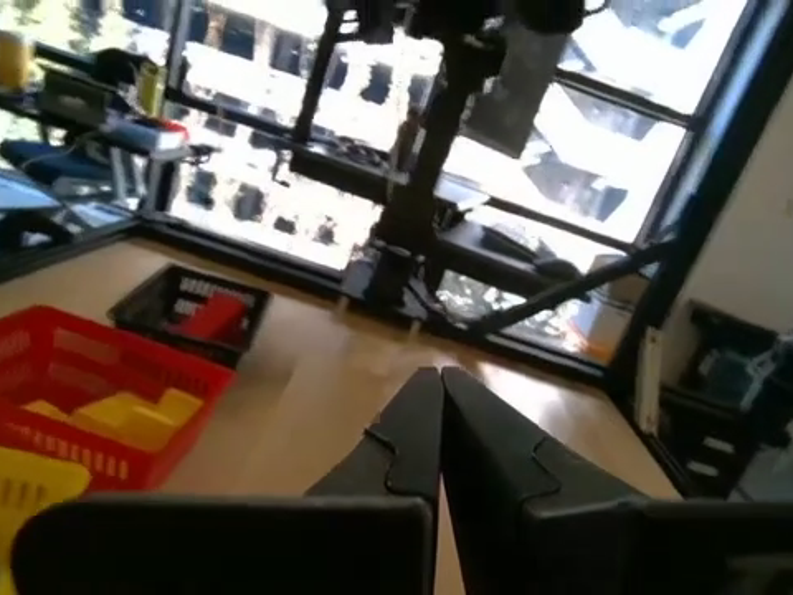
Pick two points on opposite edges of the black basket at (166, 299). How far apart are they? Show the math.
Actual size ≈ 12.4 cm
Edges: (135, 289), (256, 332)
Size in pixels = sqrt((256 - 135)^2 + (332 - 289)^2) = 128 px
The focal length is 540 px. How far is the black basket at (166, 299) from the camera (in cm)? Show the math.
Depth = focal length * actual size / size in pixels = 540 * 12.4 / 128 = 52.3 cm
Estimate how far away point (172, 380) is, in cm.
39.1
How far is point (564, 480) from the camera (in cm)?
6.2
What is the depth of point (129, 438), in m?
0.337
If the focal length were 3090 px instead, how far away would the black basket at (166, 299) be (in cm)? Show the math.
Depth = focal length * actual size / size in pixels = 3090 * 12.4 / 128 = 299.3 cm
